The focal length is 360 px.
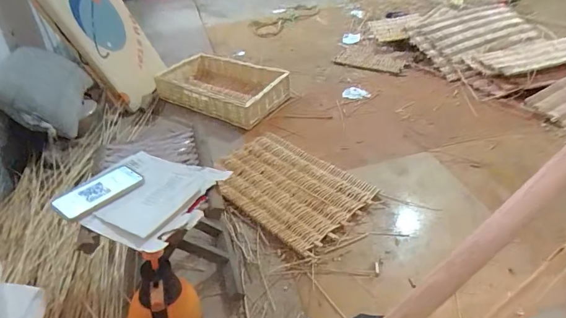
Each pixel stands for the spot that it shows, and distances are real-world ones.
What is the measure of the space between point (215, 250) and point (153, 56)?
97.0cm

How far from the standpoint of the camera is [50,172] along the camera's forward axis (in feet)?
3.634

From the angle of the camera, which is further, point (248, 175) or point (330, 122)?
point (330, 122)

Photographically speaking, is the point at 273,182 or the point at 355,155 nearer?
the point at 273,182

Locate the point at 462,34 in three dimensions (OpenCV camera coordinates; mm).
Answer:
(784, -543, 1594)

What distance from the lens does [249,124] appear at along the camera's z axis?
4.509ft

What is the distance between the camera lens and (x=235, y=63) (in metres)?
1.580

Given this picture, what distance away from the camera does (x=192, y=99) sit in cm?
145.5

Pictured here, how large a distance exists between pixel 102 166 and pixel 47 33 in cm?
80.7

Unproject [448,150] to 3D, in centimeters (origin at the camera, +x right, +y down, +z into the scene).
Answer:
(54.7, -2.8, 120.8)

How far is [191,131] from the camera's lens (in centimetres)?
84.1

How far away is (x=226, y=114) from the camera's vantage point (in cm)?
138.4

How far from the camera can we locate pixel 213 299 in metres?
0.855

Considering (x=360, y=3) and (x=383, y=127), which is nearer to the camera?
(x=383, y=127)

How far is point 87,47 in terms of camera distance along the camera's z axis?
130.7 centimetres

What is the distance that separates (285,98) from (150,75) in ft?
1.898

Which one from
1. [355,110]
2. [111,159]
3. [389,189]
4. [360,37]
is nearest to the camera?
[111,159]

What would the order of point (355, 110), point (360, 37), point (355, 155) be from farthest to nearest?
point (360, 37) → point (355, 110) → point (355, 155)

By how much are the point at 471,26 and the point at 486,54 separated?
18.5cm

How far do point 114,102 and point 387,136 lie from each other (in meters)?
1.021

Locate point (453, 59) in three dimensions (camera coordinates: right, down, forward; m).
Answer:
(0.721, -0.423, 1.542)

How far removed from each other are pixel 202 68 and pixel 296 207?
3.084ft

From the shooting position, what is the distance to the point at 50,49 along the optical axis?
1.302 meters
